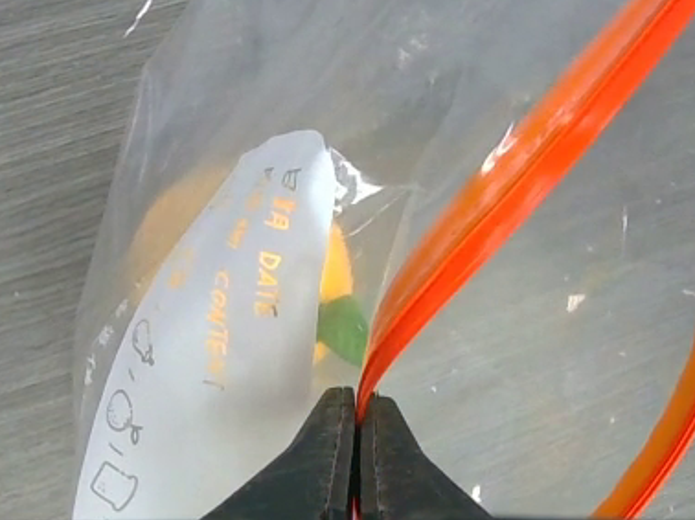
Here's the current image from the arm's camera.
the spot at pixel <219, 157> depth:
0.326 meters
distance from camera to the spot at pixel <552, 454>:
0.351 meters
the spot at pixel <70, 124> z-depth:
0.318 meters
